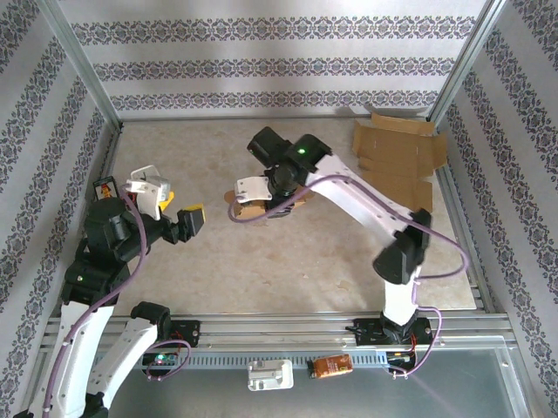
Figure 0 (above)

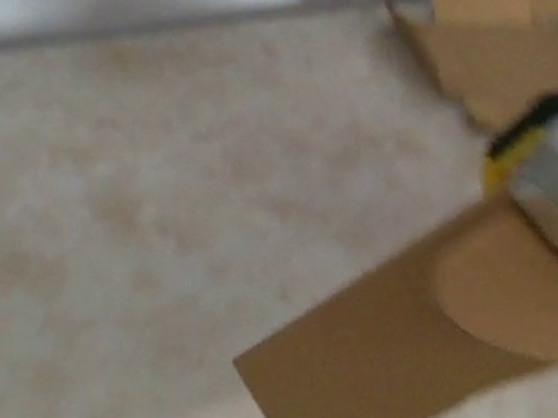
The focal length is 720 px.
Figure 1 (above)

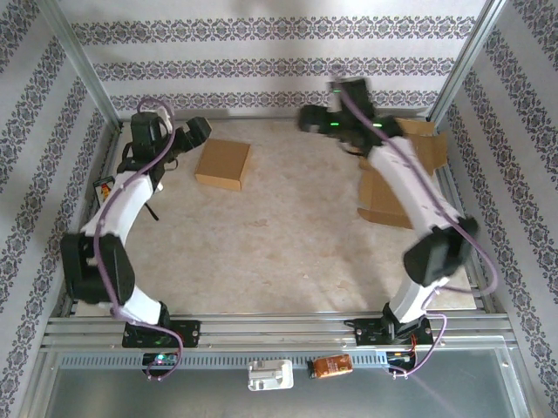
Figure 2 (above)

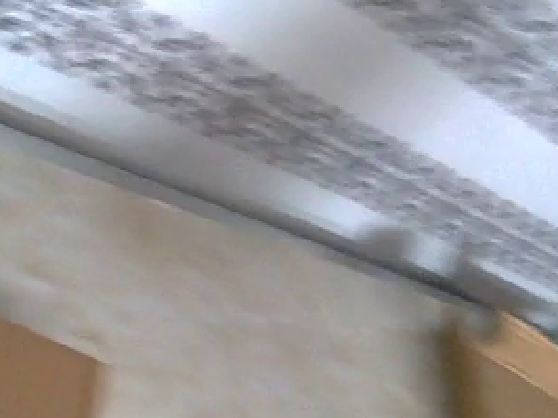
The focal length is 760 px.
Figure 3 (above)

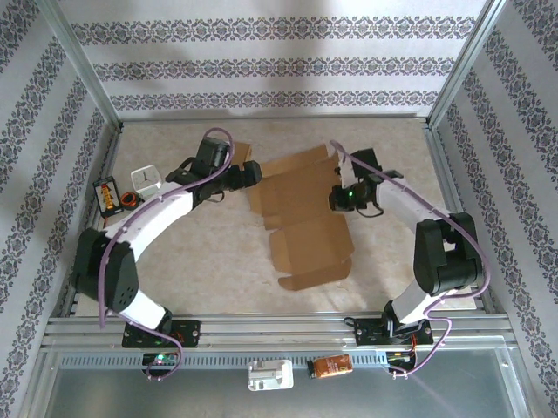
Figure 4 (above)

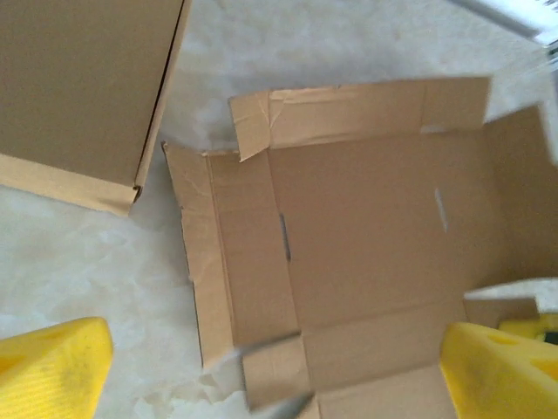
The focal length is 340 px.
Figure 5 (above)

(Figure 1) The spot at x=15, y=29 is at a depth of 0.668 meters.
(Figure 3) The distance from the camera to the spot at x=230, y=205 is 0.599 meters.
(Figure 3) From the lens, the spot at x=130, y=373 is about 0.417 meters away.
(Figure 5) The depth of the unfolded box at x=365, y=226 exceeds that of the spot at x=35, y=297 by 0.095 meters.
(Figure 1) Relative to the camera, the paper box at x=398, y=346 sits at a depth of 0.228 meters.
